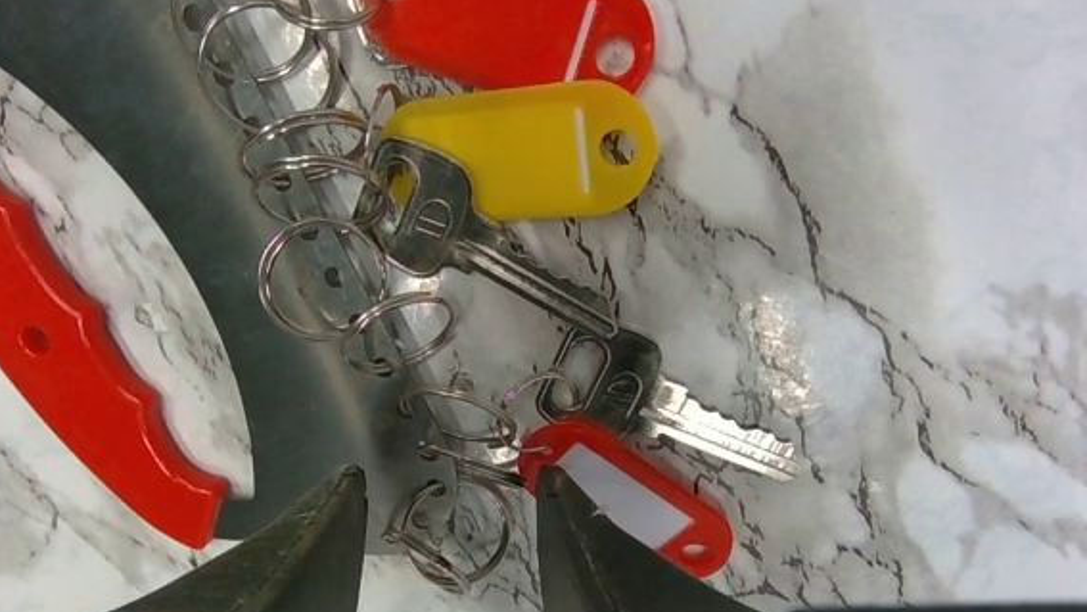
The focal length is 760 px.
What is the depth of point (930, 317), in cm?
13.1
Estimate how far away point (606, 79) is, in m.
0.123
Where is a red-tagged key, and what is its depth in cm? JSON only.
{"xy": [480, 10], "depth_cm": 12.1}
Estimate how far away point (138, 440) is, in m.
0.171
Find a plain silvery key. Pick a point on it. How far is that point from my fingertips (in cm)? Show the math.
Where the fingertips would meet: pixel (447, 483), depth: about 14.9 cm
Plain silvery key: pixel (633, 400), depth: about 14.6 cm
Forward = object depth - fingertip depth = 14.6 - 14.9 = -0.3 cm
Right of the fingertips: about 3.6 cm
Down from the fingertips: about -1.7 cm
Total distance = sqrt(forward^2 + right^2 + down^2) = sqrt((-0.3)^2 + 3.6^2 + (-1.7)^2) = 4.0 cm
